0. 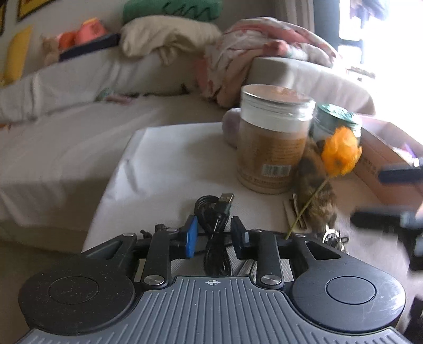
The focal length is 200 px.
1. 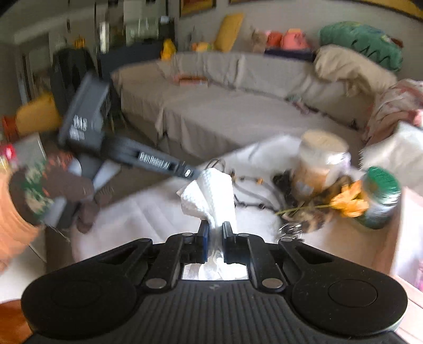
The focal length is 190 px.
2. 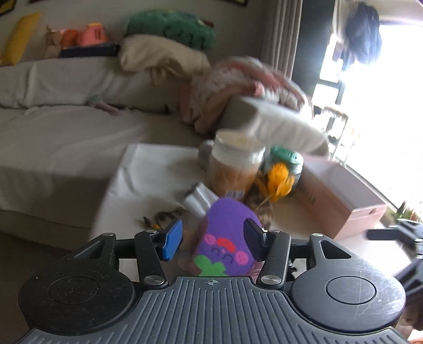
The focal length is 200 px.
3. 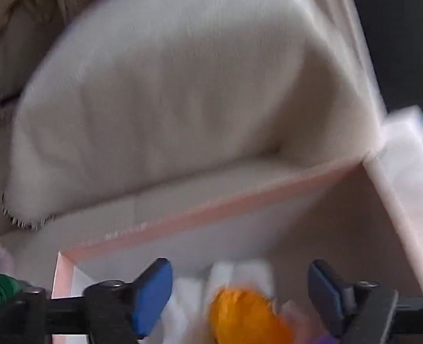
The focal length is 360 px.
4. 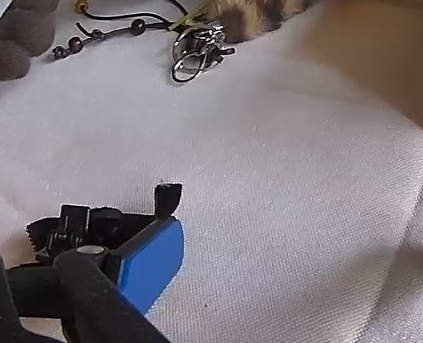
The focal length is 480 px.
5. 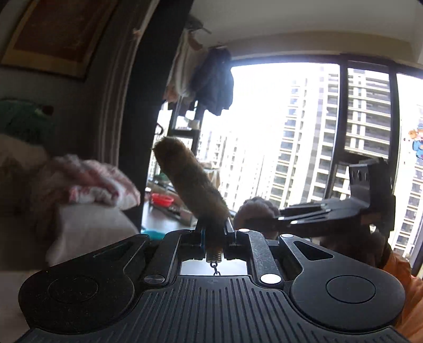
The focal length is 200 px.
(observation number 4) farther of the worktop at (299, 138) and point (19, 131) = Point (19, 131).
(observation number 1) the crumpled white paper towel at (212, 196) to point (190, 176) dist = 10.8 centimeters.
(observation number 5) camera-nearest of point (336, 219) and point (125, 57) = Point (336, 219).
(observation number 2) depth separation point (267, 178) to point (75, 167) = 10.1 centimeters.
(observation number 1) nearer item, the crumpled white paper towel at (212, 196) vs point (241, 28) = The crumpled white paper towel at (212, 196).
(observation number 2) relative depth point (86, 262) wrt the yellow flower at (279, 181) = -22.4 centimeters.
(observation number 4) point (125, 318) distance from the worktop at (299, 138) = 15.0 centimeters.
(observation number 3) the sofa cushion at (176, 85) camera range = 24.2 centimeters.
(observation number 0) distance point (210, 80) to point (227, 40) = 16.1 centimeters.
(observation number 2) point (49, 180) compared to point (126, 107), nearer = Point (49, 180).
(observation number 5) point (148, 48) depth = 105.2 centimeters.
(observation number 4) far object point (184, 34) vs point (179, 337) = Point (184, 34).
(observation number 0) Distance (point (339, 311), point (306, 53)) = 60.7 centimeters.
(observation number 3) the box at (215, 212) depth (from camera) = 19.9 centimeters.
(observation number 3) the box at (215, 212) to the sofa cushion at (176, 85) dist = 9.6 centimeters.
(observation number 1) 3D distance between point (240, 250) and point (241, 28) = 173.7 centimeters.
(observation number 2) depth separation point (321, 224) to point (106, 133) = 27.7 centimeters.
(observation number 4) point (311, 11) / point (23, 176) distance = 19.4 centimeters.
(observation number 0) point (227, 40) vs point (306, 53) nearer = Point (306, 53).
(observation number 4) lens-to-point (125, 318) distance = 7.2 centimeters.
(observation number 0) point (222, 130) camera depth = 32.8 centimeters.
